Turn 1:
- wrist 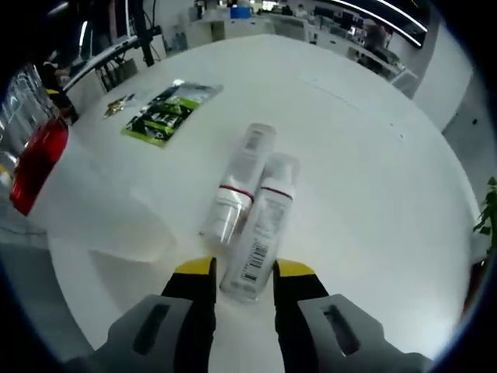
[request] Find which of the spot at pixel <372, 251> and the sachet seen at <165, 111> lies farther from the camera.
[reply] the sachet seen at <165, 111>
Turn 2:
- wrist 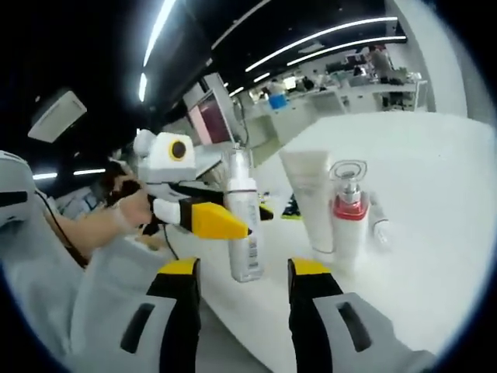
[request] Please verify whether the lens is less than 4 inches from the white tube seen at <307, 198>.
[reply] no
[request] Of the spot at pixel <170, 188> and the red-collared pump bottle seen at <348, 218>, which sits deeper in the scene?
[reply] the spot at pixel <170, 188>
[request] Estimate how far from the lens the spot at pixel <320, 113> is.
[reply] about 70.5 inches
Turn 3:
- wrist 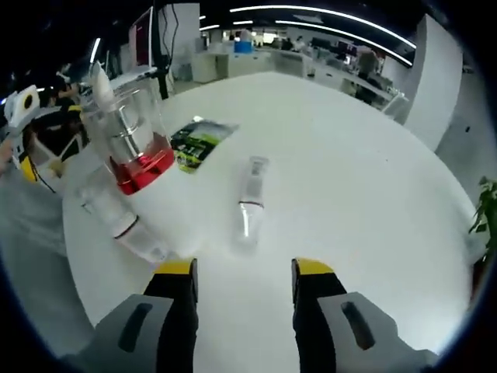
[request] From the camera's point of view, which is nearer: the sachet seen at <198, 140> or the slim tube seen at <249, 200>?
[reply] the slim tube
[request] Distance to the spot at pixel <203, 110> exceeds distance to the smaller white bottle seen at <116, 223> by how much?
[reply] about 12.4 inches
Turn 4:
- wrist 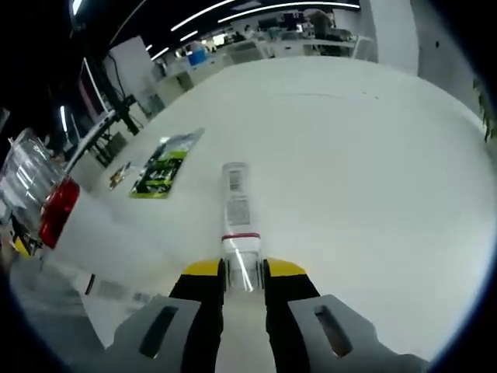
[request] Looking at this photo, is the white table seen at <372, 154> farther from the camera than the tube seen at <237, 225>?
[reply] yes
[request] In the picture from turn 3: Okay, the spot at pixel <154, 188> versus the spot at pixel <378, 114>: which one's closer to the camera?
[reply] the spot at pixel <154, 188>
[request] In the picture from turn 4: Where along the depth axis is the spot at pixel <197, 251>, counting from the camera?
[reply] about 5.8 inches
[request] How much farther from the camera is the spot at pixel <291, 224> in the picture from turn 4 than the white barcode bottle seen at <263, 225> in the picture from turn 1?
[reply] 1.1 inches
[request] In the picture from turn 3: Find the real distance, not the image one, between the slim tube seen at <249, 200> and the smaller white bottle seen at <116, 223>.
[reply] about 5.2 inches
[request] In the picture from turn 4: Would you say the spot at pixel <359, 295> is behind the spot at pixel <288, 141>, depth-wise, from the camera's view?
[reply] no
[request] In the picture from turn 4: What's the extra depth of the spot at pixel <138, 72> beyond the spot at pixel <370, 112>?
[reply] about 83.0 inches
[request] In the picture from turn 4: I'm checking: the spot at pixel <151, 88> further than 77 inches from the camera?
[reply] yes
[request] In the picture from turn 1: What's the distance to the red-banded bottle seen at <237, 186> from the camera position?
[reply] about 4.9 inches
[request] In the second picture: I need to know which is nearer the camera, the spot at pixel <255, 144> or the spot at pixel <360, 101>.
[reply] the spot at pixel <360, 101>
